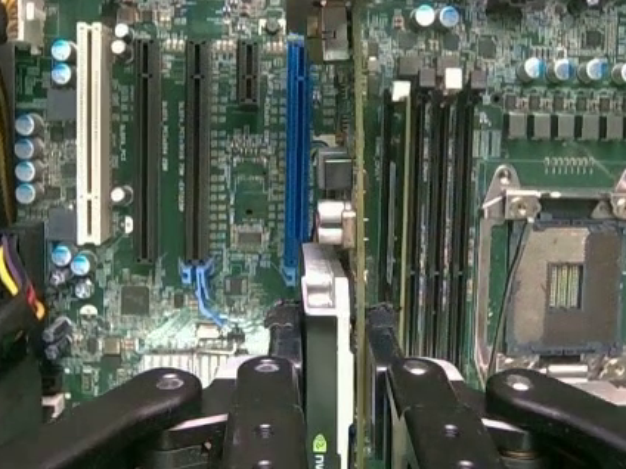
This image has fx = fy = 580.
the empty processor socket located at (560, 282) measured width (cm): 4.6
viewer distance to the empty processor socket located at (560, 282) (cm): 24.7
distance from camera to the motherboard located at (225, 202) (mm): 240
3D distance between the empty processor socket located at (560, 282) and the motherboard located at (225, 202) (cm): 14.6
